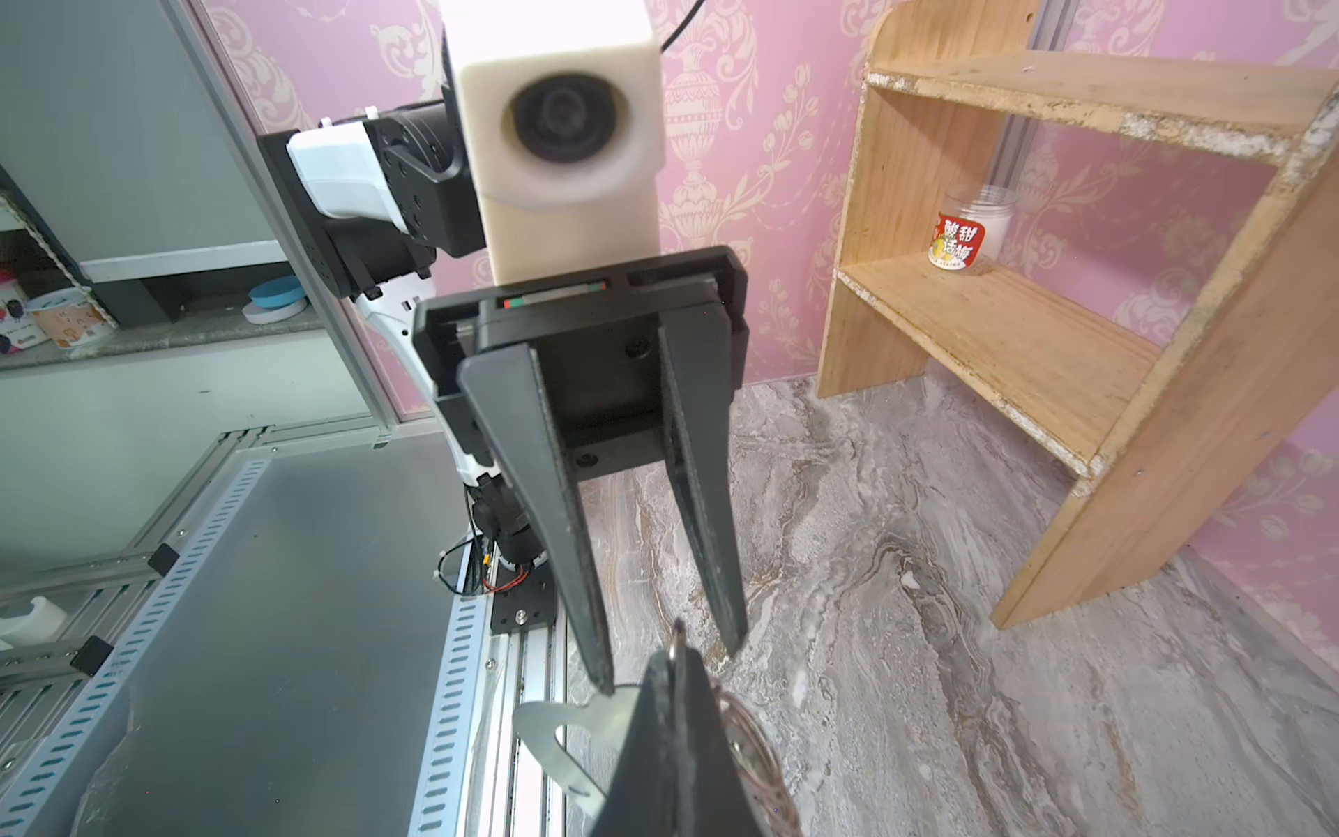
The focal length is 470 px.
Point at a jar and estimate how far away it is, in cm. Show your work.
Pixel: (973, 210)
Endpoints: (939, 219), (1005, 236)
Span in pixels = √((1005 − 939)² + (236 − 219)²) = 68 px
Actual span ≈ 8.1 cm
Distance = focal length × actual span ÷ span in pixels = 470 × 8.1 ÷ 68 = 56.0 cm
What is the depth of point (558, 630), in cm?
51.5
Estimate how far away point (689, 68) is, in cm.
60.4
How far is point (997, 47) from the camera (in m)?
0.537
